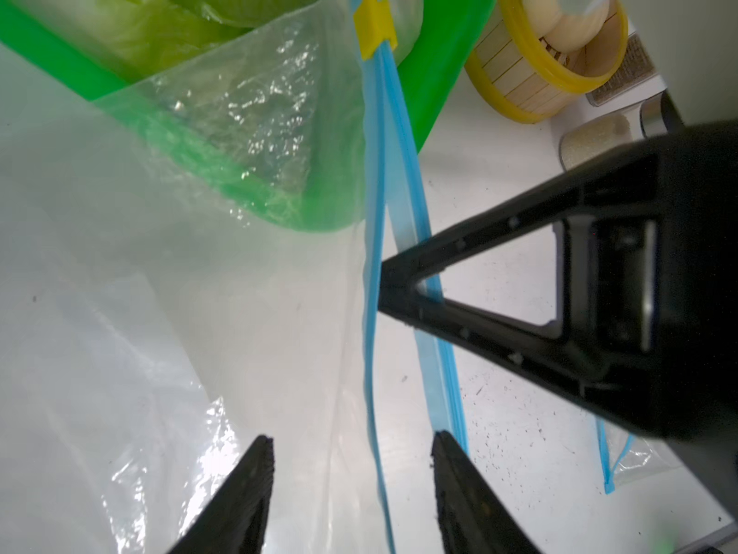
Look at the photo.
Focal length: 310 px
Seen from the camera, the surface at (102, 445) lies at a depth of 7in.
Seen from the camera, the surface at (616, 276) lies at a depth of 3in.
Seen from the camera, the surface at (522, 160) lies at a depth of 14in.
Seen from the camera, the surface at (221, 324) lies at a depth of 9in.
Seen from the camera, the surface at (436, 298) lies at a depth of 4in.
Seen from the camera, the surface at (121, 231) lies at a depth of 8in.
